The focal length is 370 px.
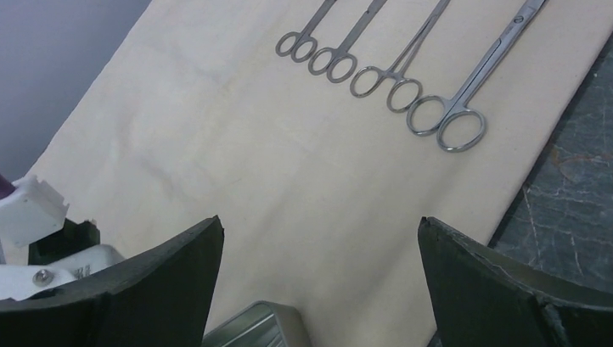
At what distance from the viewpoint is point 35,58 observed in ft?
2.055

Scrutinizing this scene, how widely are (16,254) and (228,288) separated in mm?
384

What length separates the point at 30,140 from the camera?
667 millimetres

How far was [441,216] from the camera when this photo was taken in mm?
215

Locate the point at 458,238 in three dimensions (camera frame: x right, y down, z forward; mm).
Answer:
(47, 20, 110)

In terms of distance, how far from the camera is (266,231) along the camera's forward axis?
0.280 metres

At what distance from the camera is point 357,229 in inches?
9.49

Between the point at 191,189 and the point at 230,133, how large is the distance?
64 millimetres

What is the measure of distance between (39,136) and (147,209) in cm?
44.7

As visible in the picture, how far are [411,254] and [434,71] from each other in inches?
5.25

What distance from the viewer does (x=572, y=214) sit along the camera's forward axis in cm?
18.1

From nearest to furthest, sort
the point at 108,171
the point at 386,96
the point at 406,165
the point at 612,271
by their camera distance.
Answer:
the point at 612,271 < the point at 406,165 < the point at 386,96 < the point at 108,171

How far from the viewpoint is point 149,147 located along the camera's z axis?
42.0cm

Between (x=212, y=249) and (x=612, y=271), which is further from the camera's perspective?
(x=612, y=271)

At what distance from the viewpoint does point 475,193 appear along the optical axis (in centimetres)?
21.0

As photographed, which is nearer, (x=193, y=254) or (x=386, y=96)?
(x=193, y=254)

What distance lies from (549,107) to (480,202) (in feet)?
0.227

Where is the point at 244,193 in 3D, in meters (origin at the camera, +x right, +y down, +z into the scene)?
(-0.052, 0.017, 0.311)

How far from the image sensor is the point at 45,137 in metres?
0.680

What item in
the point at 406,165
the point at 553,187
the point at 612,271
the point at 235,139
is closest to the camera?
the point at 612,271

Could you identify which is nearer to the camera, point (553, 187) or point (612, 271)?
point (612, 271)

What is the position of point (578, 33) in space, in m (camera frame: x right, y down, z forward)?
(0.166, -0.085, 0.216)

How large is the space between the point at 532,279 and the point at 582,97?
176 millimetres
